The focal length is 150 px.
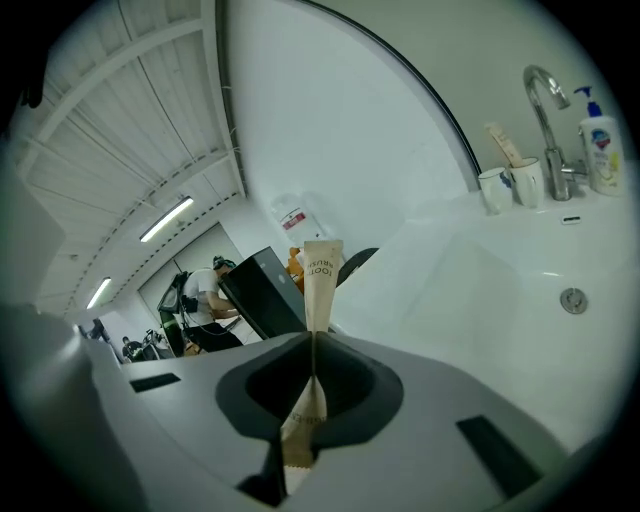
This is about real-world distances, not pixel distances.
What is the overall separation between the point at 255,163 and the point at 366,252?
1900 millimetres

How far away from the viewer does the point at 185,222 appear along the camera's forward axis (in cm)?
316.3

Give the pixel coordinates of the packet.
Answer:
(323, 276)

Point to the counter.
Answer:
(470, 291)

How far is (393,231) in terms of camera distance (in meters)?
0.68

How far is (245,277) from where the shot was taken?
933 mm

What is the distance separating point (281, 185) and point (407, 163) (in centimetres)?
136.2

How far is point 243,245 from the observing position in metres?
3.85

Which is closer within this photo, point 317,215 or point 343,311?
point 343,311

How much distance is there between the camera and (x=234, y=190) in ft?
11.44

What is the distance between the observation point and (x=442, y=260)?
284mm

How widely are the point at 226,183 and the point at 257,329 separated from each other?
11.016 ft

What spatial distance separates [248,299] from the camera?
0.90 metres

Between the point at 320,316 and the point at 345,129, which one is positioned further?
the point at 345,129

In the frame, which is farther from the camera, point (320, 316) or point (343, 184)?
point (343, 184)

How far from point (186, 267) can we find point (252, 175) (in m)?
3.37

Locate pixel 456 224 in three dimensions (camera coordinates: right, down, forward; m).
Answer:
(0.384, -0.092, 0.333)

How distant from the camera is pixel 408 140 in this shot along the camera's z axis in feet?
1.23

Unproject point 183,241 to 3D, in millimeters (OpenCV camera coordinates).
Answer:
(-3730, -432, 3322)
